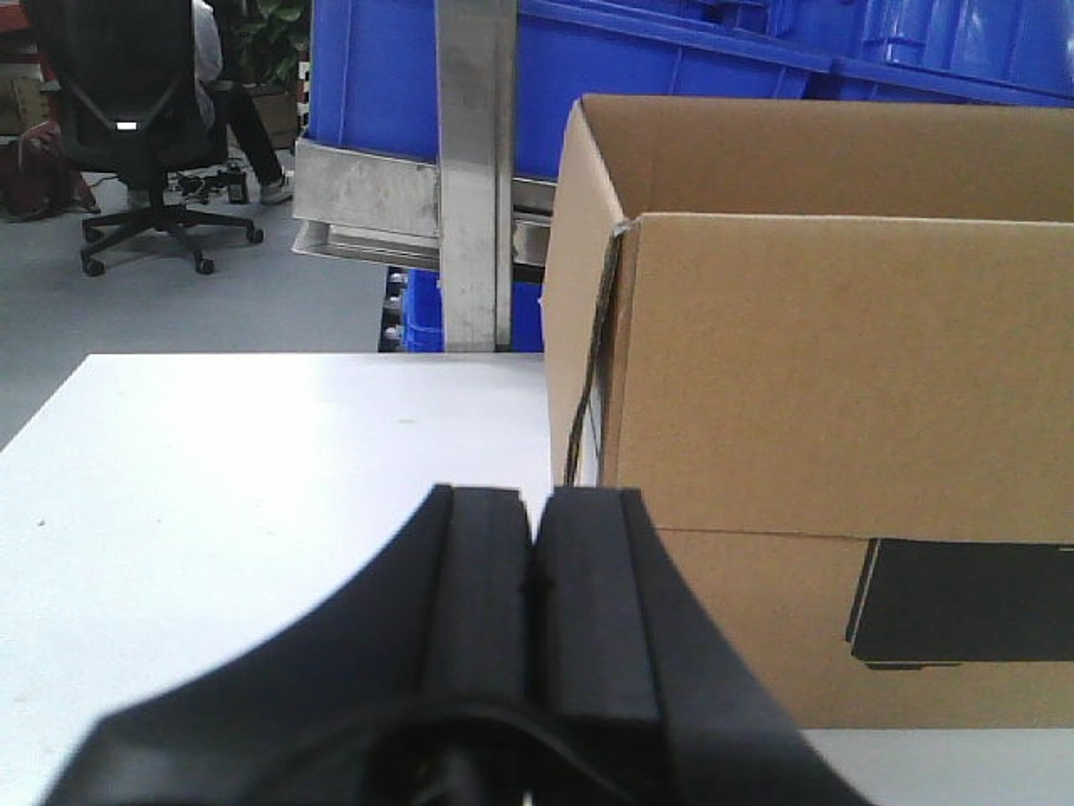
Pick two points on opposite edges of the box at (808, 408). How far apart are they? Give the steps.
True span ≈ 37.7 cm
Endpoints: (808, 101), (808, 726)
Span in the image = 726 - 101 = 625 px
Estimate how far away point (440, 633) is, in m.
0.077
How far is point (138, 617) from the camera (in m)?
0.460
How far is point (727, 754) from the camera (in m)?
0.067
